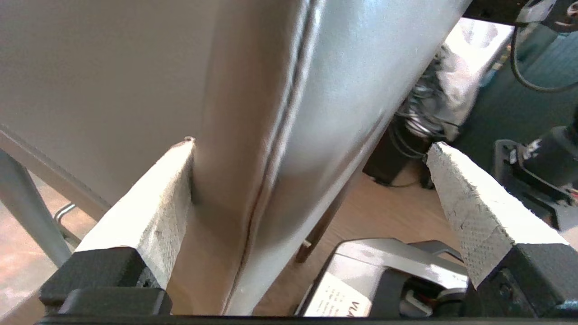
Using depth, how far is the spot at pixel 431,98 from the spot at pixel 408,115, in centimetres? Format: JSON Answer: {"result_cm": 7.9}
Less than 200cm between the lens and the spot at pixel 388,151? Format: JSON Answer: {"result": true}
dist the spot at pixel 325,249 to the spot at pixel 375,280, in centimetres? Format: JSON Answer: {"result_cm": 32.5}
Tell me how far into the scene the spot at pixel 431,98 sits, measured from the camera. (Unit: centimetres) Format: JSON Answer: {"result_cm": 85.0}
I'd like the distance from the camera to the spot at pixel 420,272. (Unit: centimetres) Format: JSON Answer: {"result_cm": 55.6}
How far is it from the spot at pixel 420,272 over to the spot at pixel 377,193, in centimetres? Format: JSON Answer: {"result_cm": 49.9}
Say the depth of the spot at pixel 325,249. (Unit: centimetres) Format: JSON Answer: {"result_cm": 85.9}
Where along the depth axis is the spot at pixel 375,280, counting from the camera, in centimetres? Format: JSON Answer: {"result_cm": 54.1}
